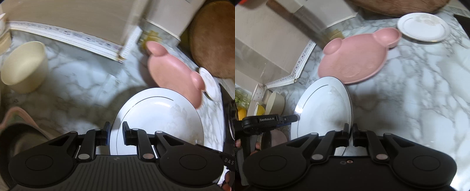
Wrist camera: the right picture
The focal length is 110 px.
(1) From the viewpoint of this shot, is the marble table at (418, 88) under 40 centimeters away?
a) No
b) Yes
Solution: b) Yes
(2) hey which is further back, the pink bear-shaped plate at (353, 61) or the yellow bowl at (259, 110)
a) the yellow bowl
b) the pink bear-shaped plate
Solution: a) the yellow bowl
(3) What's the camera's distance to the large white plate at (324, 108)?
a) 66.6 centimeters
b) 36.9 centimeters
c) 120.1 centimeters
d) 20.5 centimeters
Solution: d) 20.5 centimeters
